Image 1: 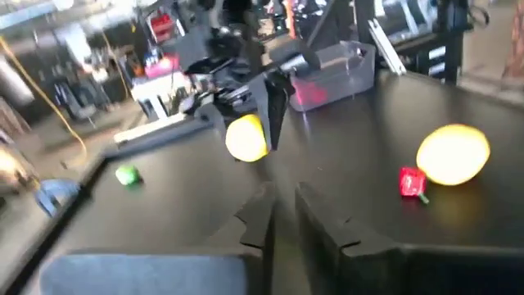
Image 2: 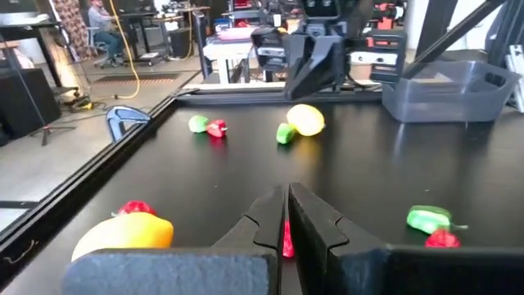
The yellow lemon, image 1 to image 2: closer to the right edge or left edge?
left edge

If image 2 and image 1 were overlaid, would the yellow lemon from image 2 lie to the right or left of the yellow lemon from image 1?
left

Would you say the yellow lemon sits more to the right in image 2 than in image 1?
no

